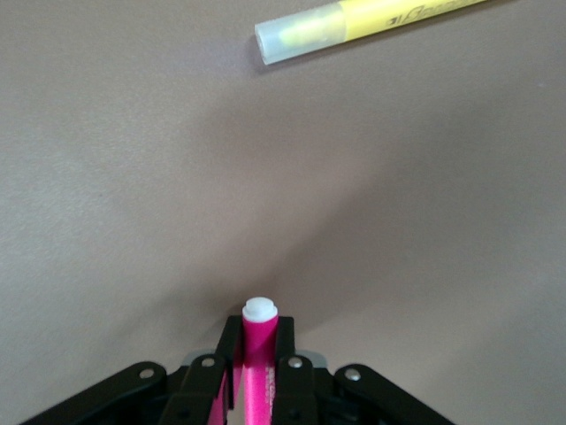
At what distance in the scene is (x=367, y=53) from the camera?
15.2 centimetres

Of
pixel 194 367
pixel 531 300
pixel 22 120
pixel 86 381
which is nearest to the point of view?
pixel 194 367

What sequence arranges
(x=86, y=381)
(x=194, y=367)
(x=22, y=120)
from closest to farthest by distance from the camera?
(x=194, y=367) → (x=22, y=120) → (x=86, y=381)

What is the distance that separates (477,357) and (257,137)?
17.2 centimetres

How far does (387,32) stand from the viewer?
0.495ft

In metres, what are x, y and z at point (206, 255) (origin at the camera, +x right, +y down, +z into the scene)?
(-0.037, 0.019, 0.161)

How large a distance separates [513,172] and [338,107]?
97 millimetres

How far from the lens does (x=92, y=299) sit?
0.158 metres

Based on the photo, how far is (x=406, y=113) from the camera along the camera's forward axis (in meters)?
0.159

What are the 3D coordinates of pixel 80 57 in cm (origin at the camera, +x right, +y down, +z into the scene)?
(-8.3, -6.3, 13.8)

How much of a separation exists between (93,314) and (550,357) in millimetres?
252

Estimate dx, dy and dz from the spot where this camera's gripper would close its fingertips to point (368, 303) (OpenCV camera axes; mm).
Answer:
(54, -14, 13)

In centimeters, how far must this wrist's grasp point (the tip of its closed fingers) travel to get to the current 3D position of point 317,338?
3.1

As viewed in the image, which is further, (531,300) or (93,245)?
(531,300)

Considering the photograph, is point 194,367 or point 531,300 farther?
point 531,300

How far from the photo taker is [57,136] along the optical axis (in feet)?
0.468

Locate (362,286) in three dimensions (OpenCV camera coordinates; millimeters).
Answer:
(39, 37, 174)

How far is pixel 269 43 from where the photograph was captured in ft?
0.457

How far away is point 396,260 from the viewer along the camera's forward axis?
0.174 m

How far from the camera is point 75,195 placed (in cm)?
14.8

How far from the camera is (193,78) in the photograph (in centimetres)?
14.5

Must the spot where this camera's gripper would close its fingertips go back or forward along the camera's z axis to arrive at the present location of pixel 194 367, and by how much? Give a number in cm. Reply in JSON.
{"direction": "back", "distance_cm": 4.8}

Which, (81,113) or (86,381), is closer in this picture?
(81,113)

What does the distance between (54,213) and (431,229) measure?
177 mm

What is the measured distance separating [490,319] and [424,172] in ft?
0.308

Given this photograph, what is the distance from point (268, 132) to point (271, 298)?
3.14 inches

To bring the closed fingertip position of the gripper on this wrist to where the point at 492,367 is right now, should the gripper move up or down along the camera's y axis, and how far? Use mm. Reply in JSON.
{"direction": "down", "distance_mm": 28}
